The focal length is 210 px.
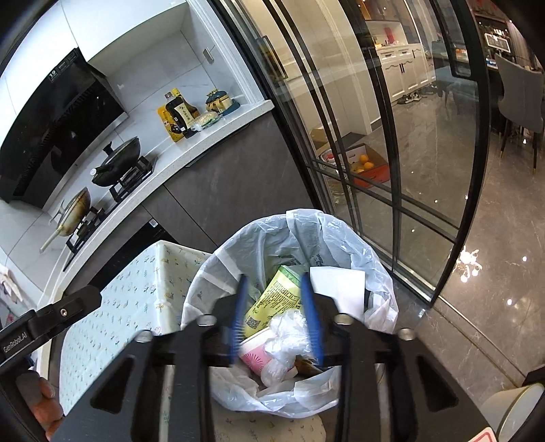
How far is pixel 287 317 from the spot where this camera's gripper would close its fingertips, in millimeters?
152

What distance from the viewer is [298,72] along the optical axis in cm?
56.8

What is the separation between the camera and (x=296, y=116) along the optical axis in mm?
827

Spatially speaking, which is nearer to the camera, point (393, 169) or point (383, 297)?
point (383, 297)

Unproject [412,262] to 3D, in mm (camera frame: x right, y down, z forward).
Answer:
(567, 139, 723)

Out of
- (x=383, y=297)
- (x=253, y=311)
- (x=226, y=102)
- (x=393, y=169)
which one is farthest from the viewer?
(x=226, y=102)

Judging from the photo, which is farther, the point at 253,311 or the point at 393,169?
the point at 393,169

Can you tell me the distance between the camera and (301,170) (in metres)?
0.98

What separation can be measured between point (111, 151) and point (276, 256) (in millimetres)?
956

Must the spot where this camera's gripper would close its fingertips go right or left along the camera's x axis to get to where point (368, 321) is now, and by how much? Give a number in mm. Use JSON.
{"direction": "right", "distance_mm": 79}

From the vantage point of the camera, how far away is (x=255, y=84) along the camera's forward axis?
73.5 cm

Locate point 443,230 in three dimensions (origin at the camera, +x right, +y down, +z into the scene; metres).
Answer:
(0.487, 0.005, 0.463)

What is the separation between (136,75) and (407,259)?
1710 mm

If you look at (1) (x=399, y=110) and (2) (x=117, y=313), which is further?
(1) (x=399, y=110)

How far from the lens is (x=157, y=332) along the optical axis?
24.8 cm

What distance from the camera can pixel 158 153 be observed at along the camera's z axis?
1096 mm

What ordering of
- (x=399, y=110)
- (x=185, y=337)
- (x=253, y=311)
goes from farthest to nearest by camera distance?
(x=399, y=110) > (x=253, y=311) > (x=185, y=337)

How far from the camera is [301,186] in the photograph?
102.9 centimetres

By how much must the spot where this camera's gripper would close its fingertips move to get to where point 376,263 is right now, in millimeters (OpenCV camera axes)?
(99, -2, 60)

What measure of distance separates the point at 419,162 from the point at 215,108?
923 mm

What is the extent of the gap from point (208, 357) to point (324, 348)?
0.136ft

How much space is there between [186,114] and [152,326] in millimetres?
958

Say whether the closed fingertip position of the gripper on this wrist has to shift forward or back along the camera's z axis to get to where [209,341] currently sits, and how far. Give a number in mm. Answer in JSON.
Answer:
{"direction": "back", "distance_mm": 60}

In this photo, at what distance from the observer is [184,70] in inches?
36.58

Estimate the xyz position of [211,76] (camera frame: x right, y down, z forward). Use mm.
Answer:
(-380, -920, 995)

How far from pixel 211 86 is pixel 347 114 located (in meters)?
0.98

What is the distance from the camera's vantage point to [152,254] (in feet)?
1.36
